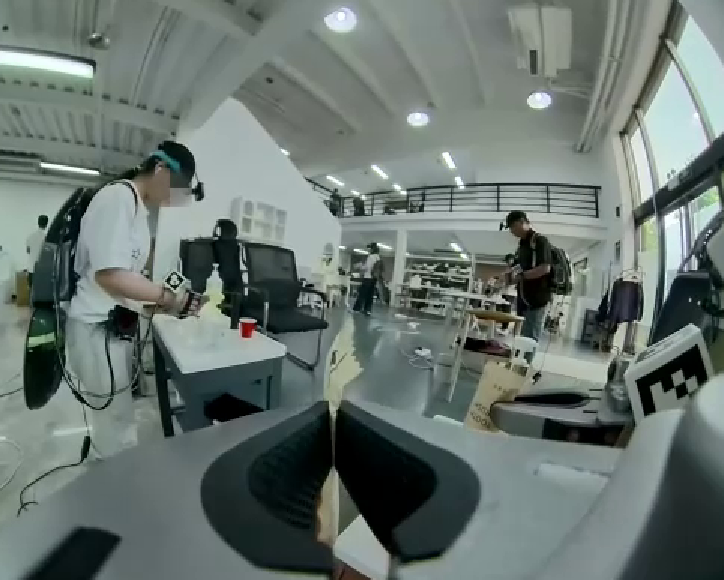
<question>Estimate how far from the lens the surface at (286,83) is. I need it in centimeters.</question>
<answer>Its depth is about 433.3 cm.</answer>
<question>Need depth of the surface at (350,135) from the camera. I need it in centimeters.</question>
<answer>It's 651.5 cm away.</answer>
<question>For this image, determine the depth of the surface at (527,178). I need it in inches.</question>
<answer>About 186.3 in.</answer>
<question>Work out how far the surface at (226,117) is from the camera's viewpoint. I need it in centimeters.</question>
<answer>Approximately 260.4 cm.</answer>
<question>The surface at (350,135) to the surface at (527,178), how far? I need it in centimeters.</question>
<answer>I'd say 528.9 cm.</answer>
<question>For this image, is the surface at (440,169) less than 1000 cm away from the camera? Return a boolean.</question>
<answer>true</answer>
